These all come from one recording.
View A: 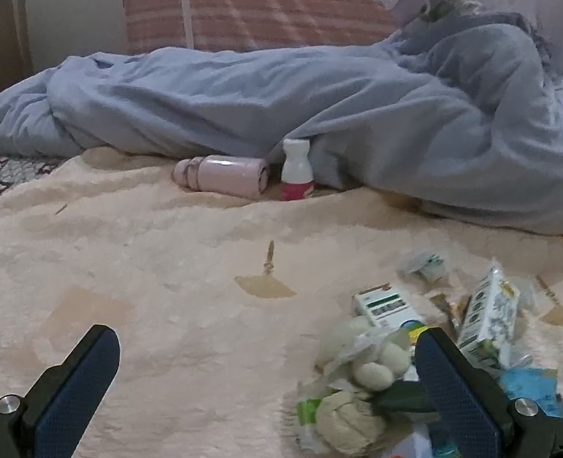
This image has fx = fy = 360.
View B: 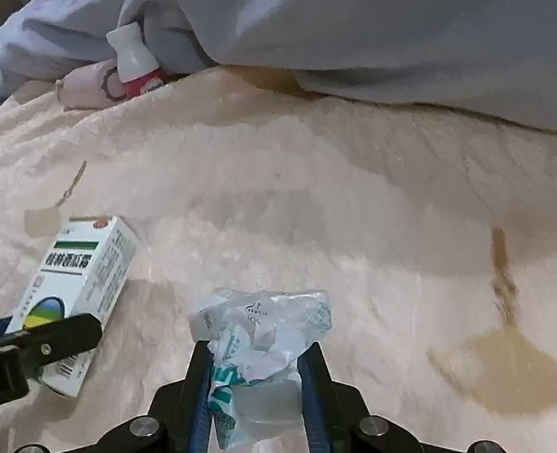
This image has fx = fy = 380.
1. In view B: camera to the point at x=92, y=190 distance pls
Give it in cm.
roughly 32.7cm
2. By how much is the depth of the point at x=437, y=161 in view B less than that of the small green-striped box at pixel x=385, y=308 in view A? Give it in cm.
13.8cm
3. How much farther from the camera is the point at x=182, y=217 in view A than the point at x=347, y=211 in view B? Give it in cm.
28.7cm
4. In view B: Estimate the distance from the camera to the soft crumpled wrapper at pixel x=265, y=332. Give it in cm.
roughly 10.9cm
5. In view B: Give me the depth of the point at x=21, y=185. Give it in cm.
roughly 36.4cm
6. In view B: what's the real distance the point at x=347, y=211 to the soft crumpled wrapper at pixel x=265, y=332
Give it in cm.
roughly 12.2cm
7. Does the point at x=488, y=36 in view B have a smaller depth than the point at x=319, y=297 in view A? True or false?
true
